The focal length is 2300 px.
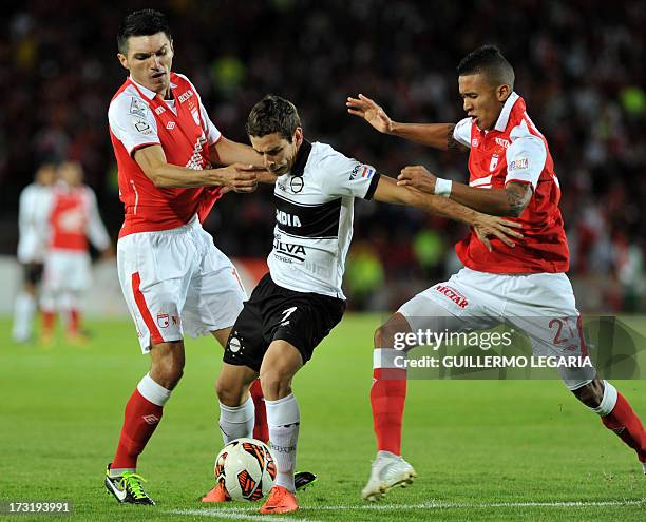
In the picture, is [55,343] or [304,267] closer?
[304,267]

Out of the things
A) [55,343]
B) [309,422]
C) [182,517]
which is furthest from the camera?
[55,343]

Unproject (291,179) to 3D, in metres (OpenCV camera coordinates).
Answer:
(-0.17, -0.45, 12.65)

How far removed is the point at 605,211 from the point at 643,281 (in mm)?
2523

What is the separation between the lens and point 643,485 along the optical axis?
535 inches

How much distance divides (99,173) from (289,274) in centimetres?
3474

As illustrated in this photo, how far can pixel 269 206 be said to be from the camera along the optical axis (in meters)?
47.0

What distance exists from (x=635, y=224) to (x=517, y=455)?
31.5m

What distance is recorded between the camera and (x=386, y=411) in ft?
40.6

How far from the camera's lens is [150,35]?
13.4m

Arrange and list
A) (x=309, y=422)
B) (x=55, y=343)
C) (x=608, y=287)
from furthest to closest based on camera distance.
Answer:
1. (x=608, y=287)
2. (x=55, y=343)
3. (x=309, y=422)

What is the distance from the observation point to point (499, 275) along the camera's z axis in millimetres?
13766

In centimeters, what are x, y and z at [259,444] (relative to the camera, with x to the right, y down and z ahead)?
(-36, 104, 1298)

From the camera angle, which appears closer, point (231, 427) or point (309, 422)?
point (231, 427)

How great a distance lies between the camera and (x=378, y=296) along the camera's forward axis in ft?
156

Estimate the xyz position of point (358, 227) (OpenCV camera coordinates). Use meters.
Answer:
(0.74, -0.71, 48.22)

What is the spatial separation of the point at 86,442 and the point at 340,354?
14.8 metres

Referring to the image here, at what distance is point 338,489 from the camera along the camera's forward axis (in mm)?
13453

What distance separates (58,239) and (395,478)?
2479 centimetres

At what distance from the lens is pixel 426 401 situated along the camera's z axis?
23.3 metres

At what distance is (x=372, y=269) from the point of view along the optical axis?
46.8 meters

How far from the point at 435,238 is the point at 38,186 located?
42.4 feet
